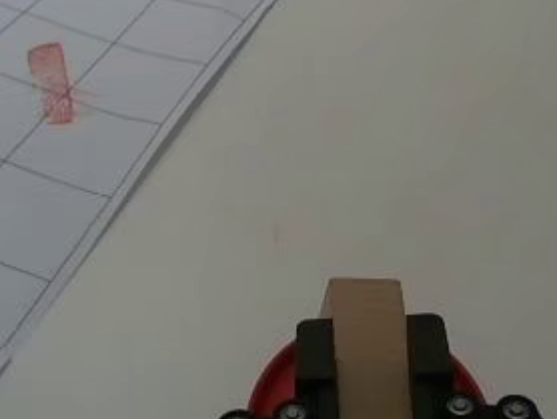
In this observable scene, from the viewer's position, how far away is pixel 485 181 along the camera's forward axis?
267mm

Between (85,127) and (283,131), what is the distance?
6.7cm

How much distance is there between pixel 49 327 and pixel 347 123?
0.394 feet

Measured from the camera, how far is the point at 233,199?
0.26 m

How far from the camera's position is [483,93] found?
0.29 m

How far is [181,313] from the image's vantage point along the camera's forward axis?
0.23 m

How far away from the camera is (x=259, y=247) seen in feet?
0.81

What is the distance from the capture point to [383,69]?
298 millimetres

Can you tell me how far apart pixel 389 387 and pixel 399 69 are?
16.4cm

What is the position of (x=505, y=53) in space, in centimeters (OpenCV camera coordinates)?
(9.2, -6.3, 30.8)

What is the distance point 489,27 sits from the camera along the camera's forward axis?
1.042ft

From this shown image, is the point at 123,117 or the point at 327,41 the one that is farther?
the point at 327,41

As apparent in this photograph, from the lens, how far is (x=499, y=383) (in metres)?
0.22

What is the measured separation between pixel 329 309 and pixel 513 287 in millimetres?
89

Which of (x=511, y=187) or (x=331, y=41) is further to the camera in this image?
(x=331, y=41)

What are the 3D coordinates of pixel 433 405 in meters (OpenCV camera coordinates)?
(0.030, 0.038, 0.155)

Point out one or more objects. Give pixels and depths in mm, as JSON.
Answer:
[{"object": "stamp", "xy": [365, 361], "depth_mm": 167}]

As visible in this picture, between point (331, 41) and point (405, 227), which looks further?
point (331, 41)
